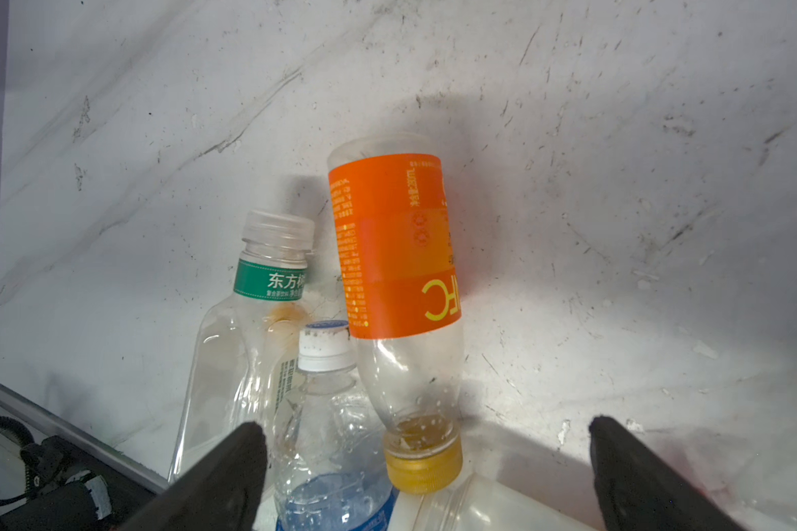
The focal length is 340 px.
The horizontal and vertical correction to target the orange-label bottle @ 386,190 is one centimetre left and four centimetres up.
